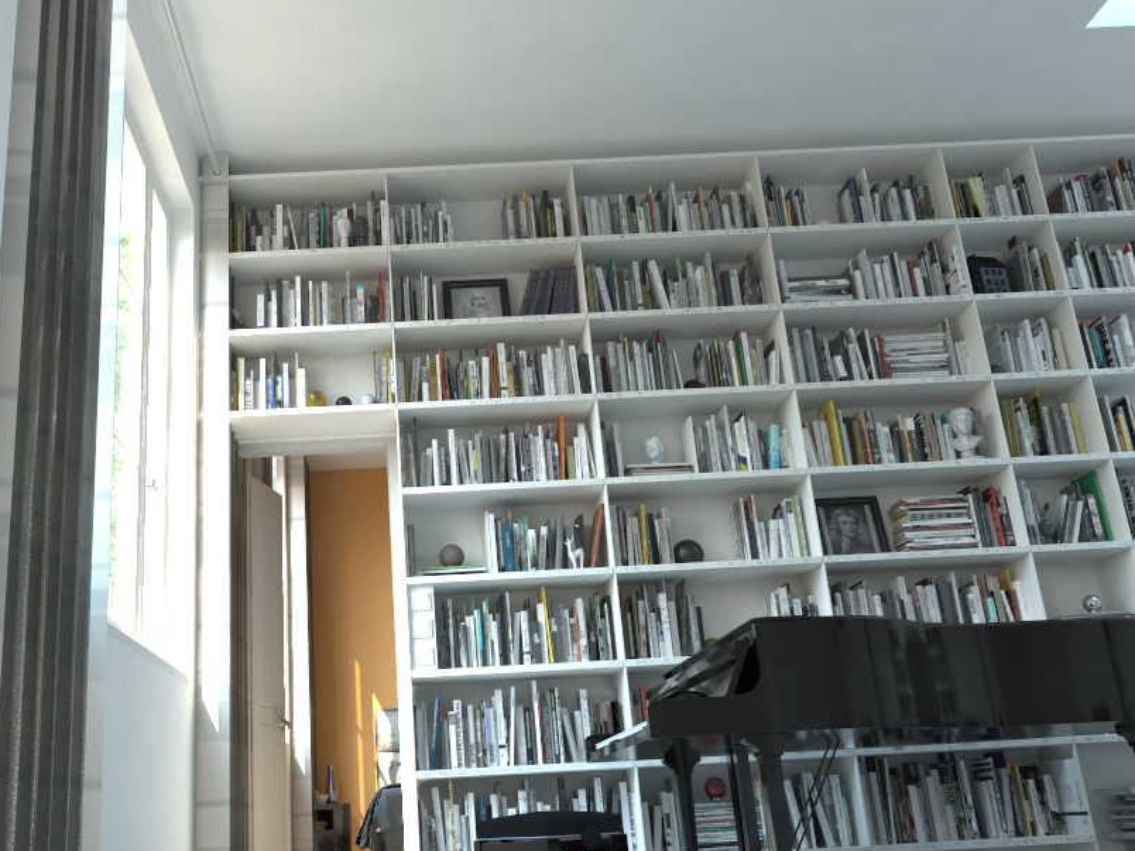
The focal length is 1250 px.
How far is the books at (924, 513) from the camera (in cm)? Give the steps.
Edges: (889, 516), (969, 512)
Physical size ≈ 33.9 cm
Apparent size = √((969 - 889)² + (516 - 512)²) = 80 px
Distance from the camera = focal length × physical size / apparent size = 1250 × 33.9 / 80 = 529.7 cm
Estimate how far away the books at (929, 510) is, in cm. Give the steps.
Edges: (888, 511), (969, 507)
Physical size ≈ 34.6 cm
Apparent size = √((969 - 888)² + (511 - 507)²) = 81 px
Distance from the camera = focal length × physical size / apparent size = 1250 × 34.6 / 81 = 534.0 cm
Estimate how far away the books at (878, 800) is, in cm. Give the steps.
Edges: (870, 756), (886, 844)
Physical size ≈ 34.9 cm
Apparent size = √((886 - 870)² + (844 - 756)²) = 89 px
Distance from the camera = focal length × physical size / apparent size = 1250 × 34.9 / 89 = 490.2 cm
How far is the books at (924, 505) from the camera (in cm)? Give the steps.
Edges: (889, 510), (968, 501)
Physical size ≈ 33.9 cm
Apparent size = √((968 - 889)² + (510 - 501)²) = 80 px
Distance from the camera = focal length × physical size / apparent size = 1250 × 33.9 / 80 = 529.7 cm
